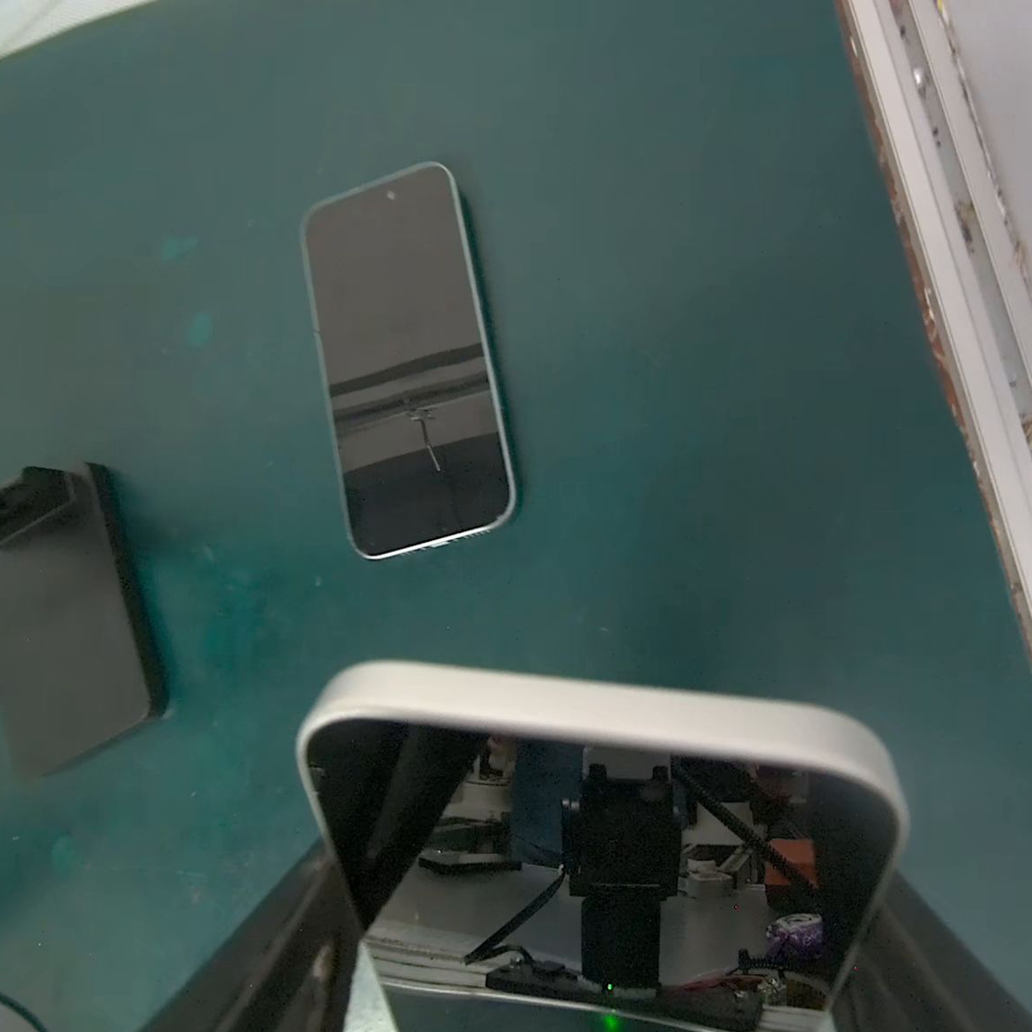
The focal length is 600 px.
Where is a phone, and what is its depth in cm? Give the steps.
Position in the image: (396, 302)
Edge pixels: (376, 182), (437, 544)
Span in the image = √((437 − 376)² + (544 − 182)²) = 367 px
Actual span ≈ 14.8 cm
Distance from the camera = focal length × actual span ÷ span in the image = 600 × 14.8 ÷ 367 = 24.2 cm
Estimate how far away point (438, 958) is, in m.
0.085
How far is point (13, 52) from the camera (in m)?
0.318
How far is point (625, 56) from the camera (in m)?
0.253
